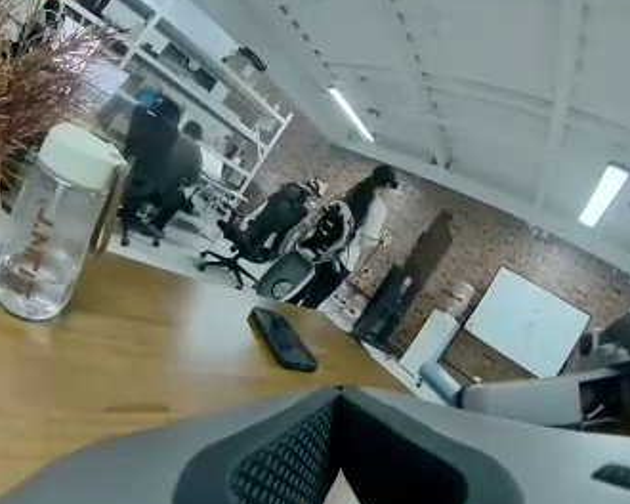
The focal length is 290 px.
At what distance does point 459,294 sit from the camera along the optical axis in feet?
10.773

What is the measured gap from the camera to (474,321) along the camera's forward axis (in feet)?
10.103

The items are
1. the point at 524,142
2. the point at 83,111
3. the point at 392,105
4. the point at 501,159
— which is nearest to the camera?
the point at 83,111

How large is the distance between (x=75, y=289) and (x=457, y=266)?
12.463 ft

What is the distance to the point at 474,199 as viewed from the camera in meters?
3.590

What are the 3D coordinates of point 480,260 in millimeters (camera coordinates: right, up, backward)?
(2086, -111, -3327)

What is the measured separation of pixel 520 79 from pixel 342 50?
2004 mm

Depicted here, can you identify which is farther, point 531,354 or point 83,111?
point 531,354

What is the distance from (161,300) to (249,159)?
12.571 feet

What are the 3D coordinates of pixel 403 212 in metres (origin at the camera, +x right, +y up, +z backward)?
(1.276, 0.568, -4.015)

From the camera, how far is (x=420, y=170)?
13.253ft

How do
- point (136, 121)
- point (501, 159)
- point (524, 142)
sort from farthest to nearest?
point (501, 159) > point (524, 142) > point (136, 121)

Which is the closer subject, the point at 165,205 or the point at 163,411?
the point at 163,411

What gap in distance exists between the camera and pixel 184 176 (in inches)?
84.90

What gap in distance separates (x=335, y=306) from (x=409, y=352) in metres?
1.239

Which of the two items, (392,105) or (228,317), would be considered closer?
(228,317)

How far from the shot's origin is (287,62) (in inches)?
144.01

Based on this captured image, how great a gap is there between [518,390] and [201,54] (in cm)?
342.9

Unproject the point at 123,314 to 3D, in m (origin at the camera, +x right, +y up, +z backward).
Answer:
(-0.214, -0.069, -0.288)

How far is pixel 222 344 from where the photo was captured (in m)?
0.361

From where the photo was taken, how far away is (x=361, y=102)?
3.895 meters

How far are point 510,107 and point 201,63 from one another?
126.24 inches

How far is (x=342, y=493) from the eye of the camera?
219 millimetres
